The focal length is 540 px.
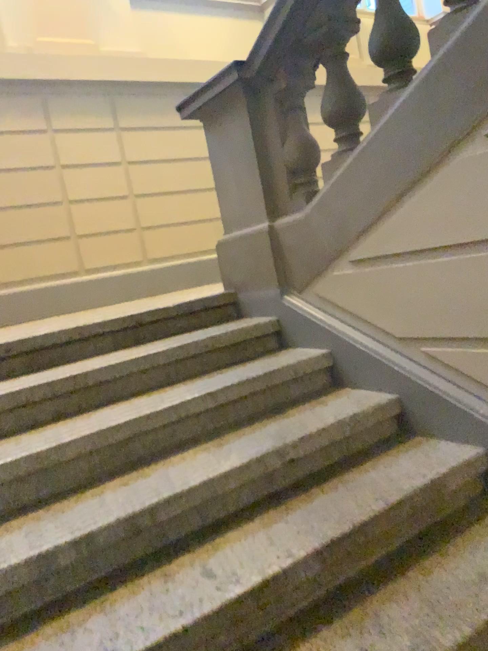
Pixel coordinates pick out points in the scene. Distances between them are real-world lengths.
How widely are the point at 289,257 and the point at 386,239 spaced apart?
572mm

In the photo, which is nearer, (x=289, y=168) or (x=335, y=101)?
(x=335, y=101)

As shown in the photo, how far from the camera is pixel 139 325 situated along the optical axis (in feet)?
8.46

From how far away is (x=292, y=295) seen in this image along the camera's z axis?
2484mm

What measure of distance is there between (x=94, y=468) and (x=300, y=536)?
706 millimetres

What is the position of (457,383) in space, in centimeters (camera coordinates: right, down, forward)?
(72, 22, 184)

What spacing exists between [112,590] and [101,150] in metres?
4.22

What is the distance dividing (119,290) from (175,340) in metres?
2.59

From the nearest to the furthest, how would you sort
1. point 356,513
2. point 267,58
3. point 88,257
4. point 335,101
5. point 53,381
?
point 356,513
point 53,381
point 335,101
point 267,58
point 88,257

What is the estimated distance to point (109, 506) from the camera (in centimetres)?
149

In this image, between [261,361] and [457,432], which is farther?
[261,361]

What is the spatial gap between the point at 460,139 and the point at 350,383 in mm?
1014

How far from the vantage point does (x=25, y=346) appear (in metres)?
2.30

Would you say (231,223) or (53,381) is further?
(231,223)

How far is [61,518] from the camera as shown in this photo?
57.1 inches

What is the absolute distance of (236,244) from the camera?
2713 millimetres

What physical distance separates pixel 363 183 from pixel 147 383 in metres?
1.14

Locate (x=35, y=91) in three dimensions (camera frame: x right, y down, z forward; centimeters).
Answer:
(-174, -190, 457)

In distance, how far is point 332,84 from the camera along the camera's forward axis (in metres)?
2.15

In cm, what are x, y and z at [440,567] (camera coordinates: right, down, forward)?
(52, 65, 143)

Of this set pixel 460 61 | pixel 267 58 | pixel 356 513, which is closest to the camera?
pixel 356 513

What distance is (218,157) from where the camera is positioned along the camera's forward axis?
2.76 m

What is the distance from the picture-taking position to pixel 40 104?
4586 mm
